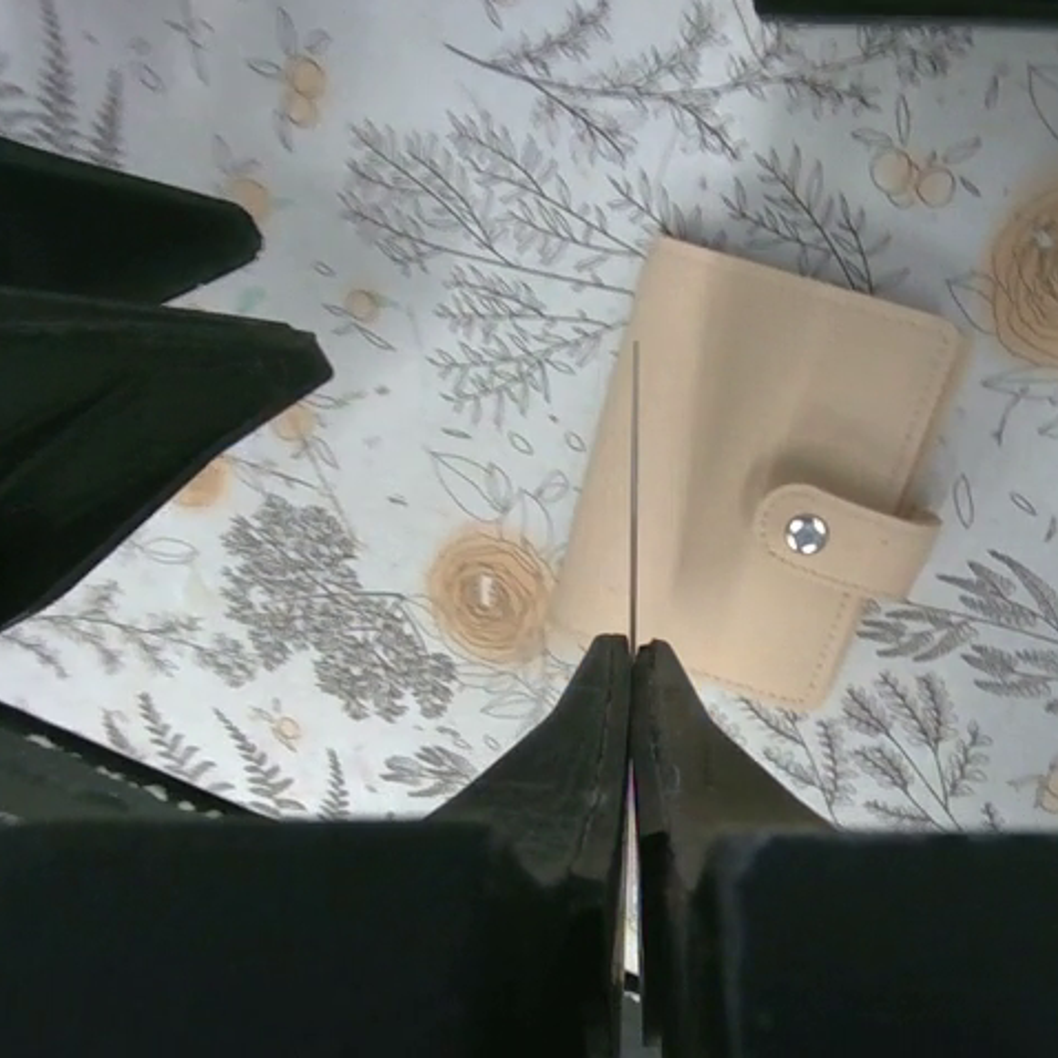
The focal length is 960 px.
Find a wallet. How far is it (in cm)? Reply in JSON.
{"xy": [791, 370], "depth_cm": 22.0}
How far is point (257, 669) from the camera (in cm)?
30.7
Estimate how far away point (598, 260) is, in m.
0.240
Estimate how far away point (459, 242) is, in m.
0.248
